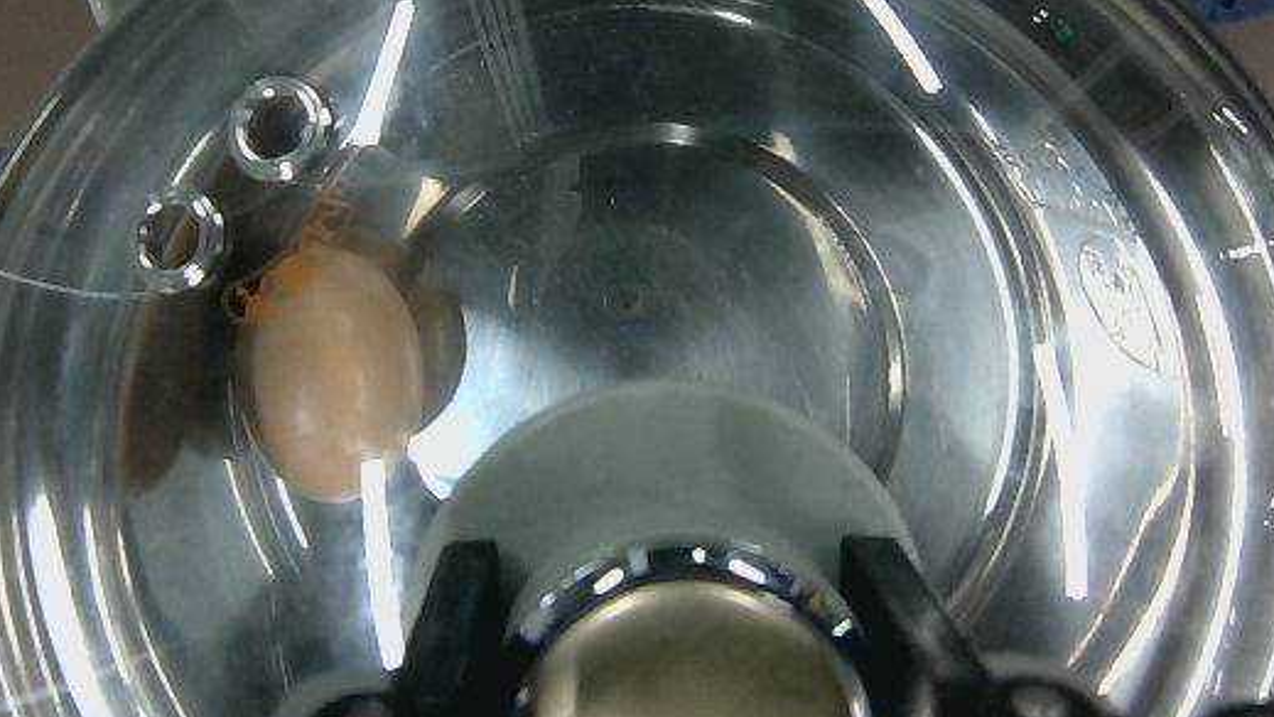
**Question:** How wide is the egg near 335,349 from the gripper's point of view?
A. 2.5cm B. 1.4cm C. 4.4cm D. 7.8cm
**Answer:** C

